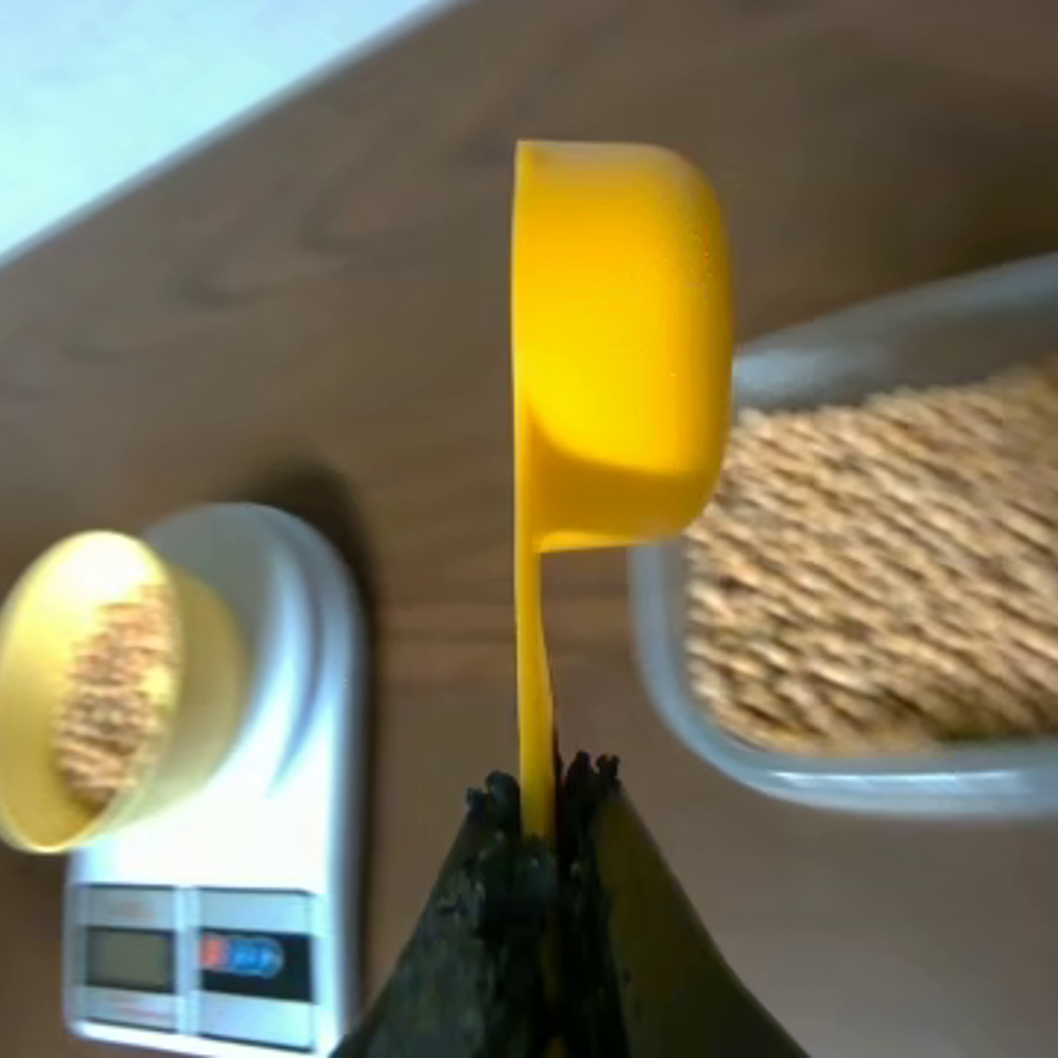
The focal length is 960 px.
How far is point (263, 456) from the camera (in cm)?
46.3
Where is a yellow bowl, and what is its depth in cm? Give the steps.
Pixel: (98, 568)
Edge pixels: (107, 533), (107, 830)
Size in pixels = 830 − 533 = 297 px
True size ≈ 11.4 cm
Depth = focal length × true size ÷ size in pixels = 960 × 11.4 ÷ 297 = 36.8 cm
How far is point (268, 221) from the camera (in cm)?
51.3
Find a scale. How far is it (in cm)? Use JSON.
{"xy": [210, 921], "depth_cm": 37.1}
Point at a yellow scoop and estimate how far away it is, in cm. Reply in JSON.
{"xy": [621, 248], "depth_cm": 12.3}
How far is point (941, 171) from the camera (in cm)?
31.6
